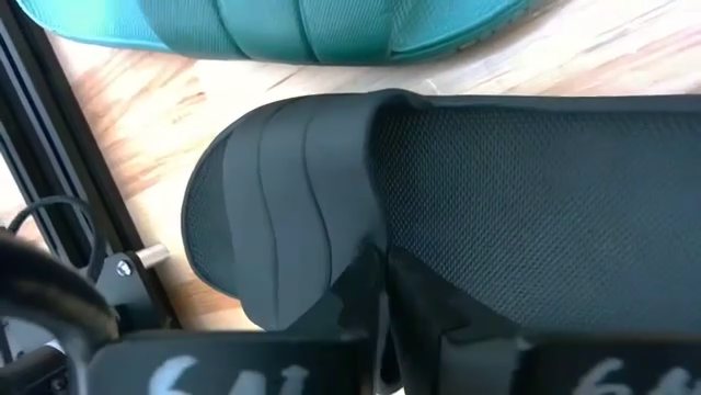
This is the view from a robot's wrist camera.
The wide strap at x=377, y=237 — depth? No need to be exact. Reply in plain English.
Around 0.11 meters.
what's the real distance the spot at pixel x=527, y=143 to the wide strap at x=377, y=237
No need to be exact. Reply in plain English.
Estimated: 0.06 meters.
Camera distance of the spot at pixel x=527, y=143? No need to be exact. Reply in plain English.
Roughly 0.11 meters from the viewpoint.
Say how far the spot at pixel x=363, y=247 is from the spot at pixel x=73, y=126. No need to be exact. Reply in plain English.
0.22 meters or so.
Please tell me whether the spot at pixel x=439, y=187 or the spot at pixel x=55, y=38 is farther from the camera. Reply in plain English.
Farther: the spot at pixel x=55, y=38
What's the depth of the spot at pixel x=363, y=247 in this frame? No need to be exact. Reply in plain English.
0.11 meters, roughly.
